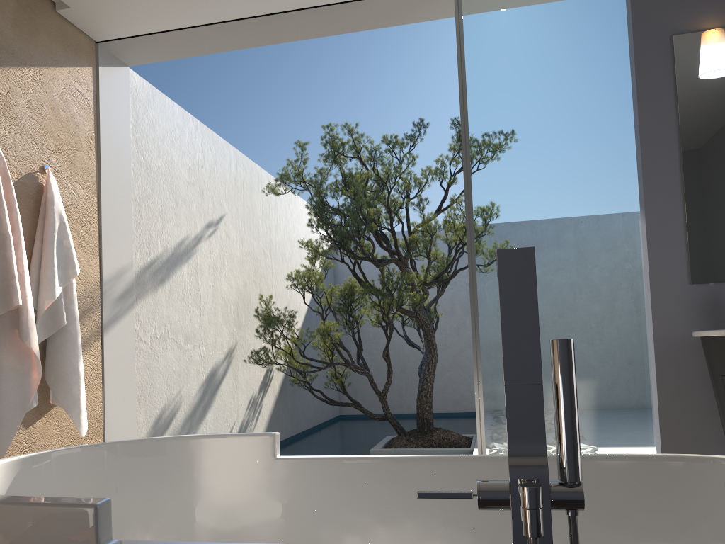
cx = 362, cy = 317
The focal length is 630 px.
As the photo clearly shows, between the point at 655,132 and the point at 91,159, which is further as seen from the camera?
the point at 91,159

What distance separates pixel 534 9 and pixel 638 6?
1.75ft

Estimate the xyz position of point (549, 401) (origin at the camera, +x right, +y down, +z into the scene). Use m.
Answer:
(1.00, 0.45, 3.34)

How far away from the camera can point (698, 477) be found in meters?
1.62

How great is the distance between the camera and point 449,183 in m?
5.80

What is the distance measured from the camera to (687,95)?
10.3 ft

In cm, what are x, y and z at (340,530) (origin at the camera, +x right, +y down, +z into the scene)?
(-6, 62, 182)

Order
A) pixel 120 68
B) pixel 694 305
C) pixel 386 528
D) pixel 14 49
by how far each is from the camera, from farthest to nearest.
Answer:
pixel 120 68 > pixel 14 49 > pixel 694 305 > pixel 386 528

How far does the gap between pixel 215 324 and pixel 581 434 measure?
334 centimetres

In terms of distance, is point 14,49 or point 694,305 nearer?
point 694,305

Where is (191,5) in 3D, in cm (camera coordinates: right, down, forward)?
(-99, -181, 363)

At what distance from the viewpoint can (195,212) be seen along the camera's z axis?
5.23 m

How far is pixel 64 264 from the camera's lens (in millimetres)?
3432

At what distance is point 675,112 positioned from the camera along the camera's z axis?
3.17 metres

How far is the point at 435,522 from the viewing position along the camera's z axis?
177 cm

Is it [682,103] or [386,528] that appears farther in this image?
[682,103]

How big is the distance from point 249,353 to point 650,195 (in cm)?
411

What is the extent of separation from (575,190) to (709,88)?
2.55 ft

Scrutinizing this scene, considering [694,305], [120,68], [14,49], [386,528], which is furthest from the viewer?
[120,68]

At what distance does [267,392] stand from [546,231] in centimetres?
403

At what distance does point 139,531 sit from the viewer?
1.86 m

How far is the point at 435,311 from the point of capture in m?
6.68

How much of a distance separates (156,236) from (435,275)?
3.07 meters
